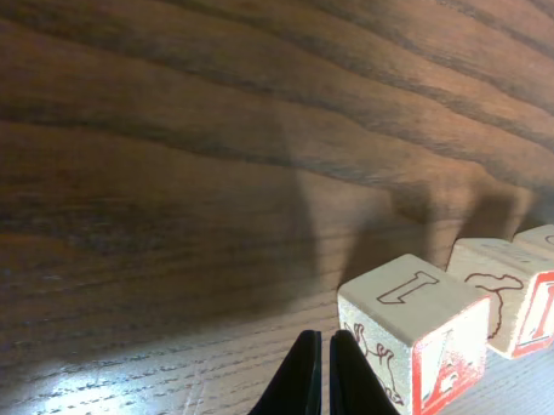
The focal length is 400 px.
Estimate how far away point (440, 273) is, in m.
0.114
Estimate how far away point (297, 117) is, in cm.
9.1
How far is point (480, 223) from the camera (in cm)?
14.6
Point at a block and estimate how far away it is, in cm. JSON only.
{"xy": [415, 314], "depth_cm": 9.8}
